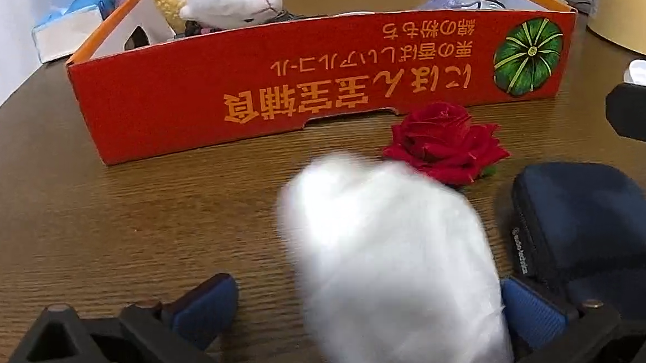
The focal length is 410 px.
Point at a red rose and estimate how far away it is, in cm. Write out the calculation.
Position in the image: (437, 139)
Endpoints: (401, 122), (494, 163)
Size in pixels = sqrt((494 - 401)**2 + (163 - 122)**2) = 102 px
Real size ~ 5.0 cm
Distance from the camera = focal length * real size / size in pixels = 410 * 5.0 / 102 = 20.1 cm
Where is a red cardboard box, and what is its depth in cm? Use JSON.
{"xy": [166, 96], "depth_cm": 20.7}
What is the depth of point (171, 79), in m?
0.201
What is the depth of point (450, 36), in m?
0.235
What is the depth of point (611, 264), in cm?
13.3
